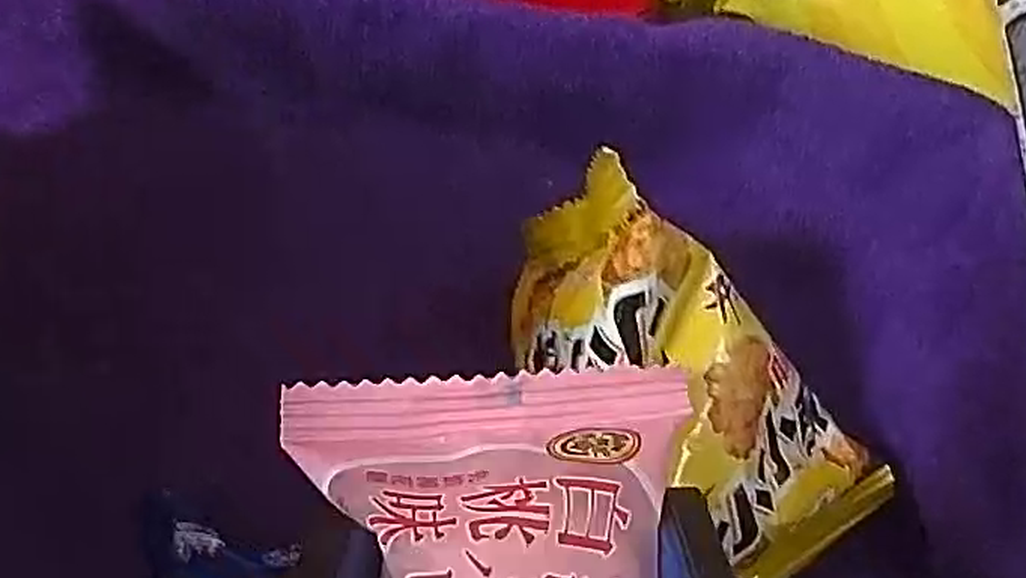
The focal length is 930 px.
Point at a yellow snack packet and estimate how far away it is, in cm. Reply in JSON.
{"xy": [616, 289], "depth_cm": 12.8}
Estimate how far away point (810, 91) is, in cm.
18.7
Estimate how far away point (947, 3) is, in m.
0.186
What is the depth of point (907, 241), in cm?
17.5
